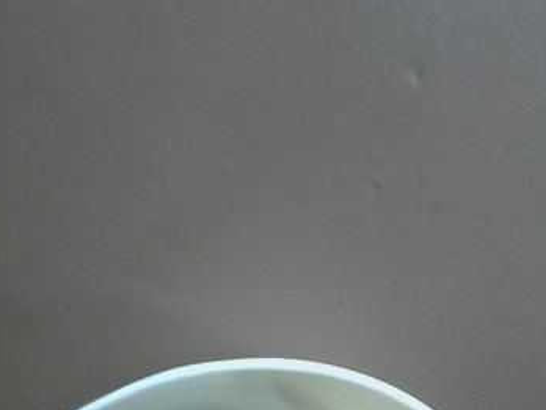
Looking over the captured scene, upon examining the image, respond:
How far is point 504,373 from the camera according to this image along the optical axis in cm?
19.0

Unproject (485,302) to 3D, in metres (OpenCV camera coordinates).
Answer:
(0.056, 0.026, 0.188)

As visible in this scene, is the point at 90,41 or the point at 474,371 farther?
the point at 474,371

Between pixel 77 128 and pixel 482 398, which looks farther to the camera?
pixel 482 398

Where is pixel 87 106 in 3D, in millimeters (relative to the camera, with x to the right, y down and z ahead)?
(-42, -22, 168)

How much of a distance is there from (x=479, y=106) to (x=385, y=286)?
0.052m

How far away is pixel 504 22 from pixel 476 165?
3.7 cm

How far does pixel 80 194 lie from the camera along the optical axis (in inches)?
6.61

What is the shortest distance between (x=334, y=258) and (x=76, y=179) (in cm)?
6.4

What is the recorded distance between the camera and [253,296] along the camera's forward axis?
17.6cm

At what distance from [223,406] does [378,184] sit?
66 mm

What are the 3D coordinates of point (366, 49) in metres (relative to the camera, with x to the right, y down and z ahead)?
(0.023, -0.038, 0.180)

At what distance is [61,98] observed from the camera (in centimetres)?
16.7

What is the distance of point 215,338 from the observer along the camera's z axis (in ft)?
0.574

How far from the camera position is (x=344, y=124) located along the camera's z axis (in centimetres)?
17.9

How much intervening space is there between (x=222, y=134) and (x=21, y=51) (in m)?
0.047

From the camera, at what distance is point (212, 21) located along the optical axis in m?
0.172

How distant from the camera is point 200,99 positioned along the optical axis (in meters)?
0.172

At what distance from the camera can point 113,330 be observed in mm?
170

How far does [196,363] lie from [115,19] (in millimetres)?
81
